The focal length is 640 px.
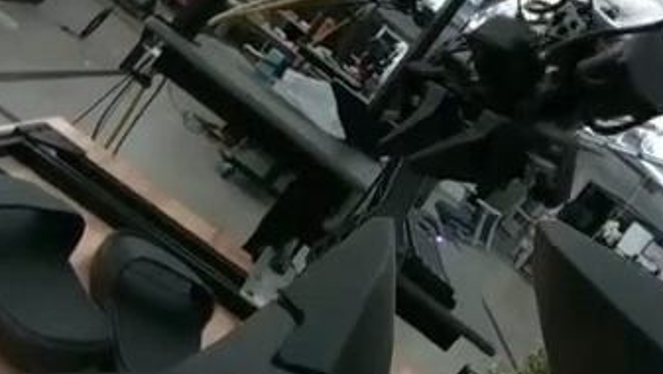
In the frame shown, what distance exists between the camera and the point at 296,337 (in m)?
0.07

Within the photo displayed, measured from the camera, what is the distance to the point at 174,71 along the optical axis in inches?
43.94

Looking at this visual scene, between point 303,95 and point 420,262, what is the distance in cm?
41.4

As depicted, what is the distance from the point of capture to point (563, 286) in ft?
0.28

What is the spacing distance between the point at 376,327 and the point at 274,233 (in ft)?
3.24

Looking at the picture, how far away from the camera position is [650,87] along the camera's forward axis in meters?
0.44

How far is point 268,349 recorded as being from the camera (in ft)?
0.21

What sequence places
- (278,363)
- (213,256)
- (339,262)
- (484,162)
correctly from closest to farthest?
(278,363), (339,262), (484,162), (213,256)

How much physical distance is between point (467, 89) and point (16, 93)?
3179 mm

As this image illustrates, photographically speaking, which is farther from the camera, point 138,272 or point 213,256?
point 213,256

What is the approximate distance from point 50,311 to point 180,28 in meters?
0.73

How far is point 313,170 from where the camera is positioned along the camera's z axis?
1.05 meters

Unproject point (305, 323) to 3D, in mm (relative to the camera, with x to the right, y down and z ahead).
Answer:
(-2, 14, 70)

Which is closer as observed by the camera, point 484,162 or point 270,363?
point 270,363

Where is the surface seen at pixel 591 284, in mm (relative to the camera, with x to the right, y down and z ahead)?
(32, 12, 77)

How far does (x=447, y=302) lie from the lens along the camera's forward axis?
107.4cm

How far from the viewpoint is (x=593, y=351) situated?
7.8 centimetres

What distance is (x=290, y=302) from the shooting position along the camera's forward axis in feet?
0.25

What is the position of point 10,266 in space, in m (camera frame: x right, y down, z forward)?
(-0.235, 0.058, 0.508)

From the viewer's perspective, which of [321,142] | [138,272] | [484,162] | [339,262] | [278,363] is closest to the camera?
[278,363]

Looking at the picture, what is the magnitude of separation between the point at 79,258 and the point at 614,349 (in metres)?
0.62

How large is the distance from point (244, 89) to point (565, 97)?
69.3cm
